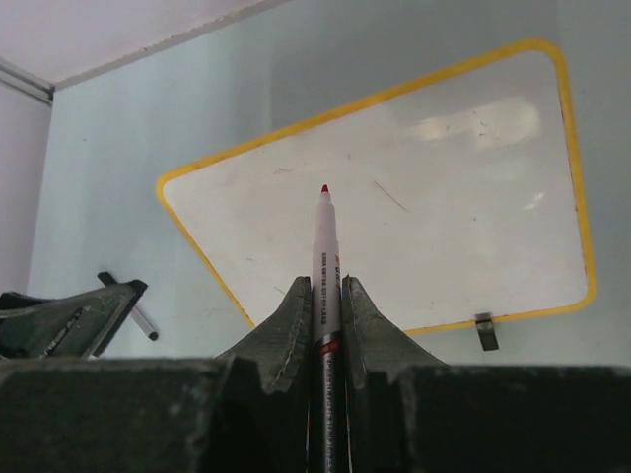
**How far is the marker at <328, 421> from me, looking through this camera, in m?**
0.10 metres.

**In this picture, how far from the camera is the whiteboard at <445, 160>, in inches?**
11 inches.

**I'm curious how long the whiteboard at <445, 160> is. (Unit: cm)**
30 centimetres.

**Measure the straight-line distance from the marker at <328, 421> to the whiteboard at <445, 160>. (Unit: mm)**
216 millimetres.

